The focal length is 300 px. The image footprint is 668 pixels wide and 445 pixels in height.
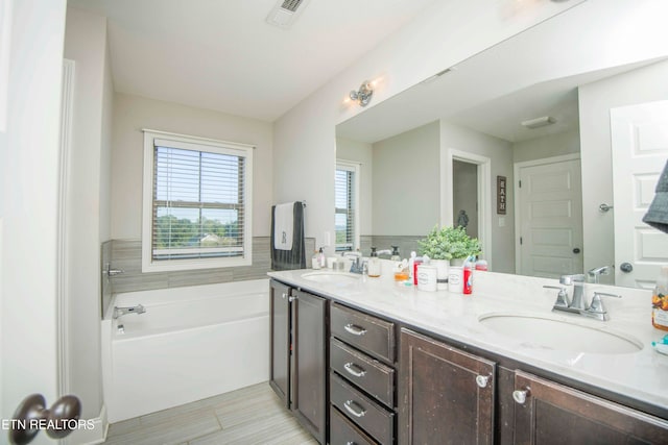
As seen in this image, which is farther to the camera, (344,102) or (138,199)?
(138,199)

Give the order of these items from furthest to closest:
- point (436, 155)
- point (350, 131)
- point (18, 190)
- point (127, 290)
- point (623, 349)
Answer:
point (127, 290) > point (350, 131) > point (436, 155) > point (623, 349) > point (18, 190)

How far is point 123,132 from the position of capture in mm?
2828

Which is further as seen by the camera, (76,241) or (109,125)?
(109,125)

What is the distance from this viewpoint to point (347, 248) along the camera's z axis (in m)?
2.39

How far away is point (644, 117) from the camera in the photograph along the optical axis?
102 centimetres

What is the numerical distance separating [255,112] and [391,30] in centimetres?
183

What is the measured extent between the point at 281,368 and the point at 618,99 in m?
2.22

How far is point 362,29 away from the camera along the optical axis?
1.92 metres

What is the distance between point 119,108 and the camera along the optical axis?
2.82 meters

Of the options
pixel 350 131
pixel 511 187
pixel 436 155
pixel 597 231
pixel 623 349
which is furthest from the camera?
pixel 350 131

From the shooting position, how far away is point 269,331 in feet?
7.52

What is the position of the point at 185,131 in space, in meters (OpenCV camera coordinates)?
(-1.54, -0.94, 3.11)

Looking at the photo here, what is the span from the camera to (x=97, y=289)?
1820mm

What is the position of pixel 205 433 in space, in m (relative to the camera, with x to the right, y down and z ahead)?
(-0.79, 1.29, 1.83)

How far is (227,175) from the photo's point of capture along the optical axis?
339cm

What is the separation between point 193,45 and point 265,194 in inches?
68.2

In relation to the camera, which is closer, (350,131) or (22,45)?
(22,45)

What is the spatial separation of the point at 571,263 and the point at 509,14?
3.70ft

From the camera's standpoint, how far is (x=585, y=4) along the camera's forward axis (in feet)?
3.75

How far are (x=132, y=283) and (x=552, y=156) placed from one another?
334cm

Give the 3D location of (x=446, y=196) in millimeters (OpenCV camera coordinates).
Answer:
(645, -150, 1729)

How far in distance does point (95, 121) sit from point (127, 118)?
3.91ft
